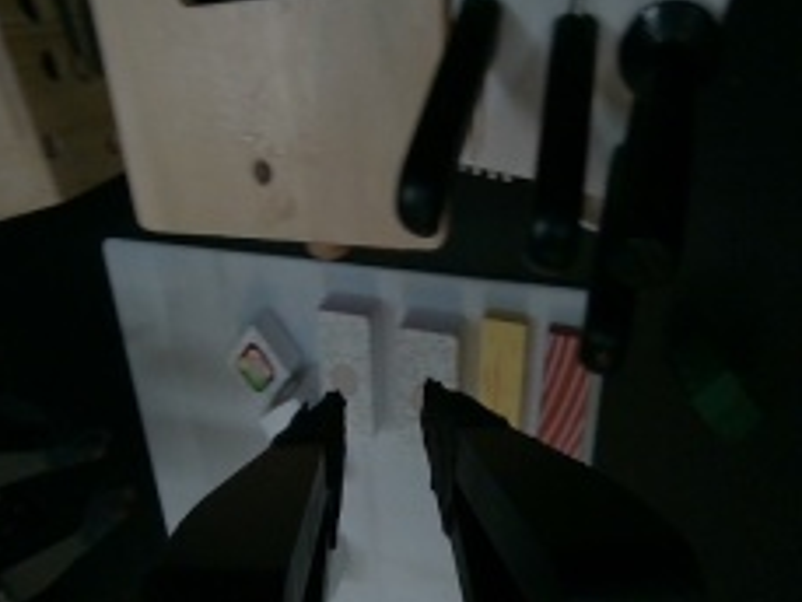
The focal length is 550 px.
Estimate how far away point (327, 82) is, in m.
0.200
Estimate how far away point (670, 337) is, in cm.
29.1
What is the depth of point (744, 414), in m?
0.258
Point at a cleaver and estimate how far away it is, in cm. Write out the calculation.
Location: (450, 113)
Endpoints: (426, 103), (469, 116)
Apparent size = sqrt((469 - 426)^2 + (116 - 103)^2) = 45 px
Actual size ≈ 1.1 cm
Distance = focal length * actual size / apparent size = 550 * 1.1 / 45 = 13.4 cm
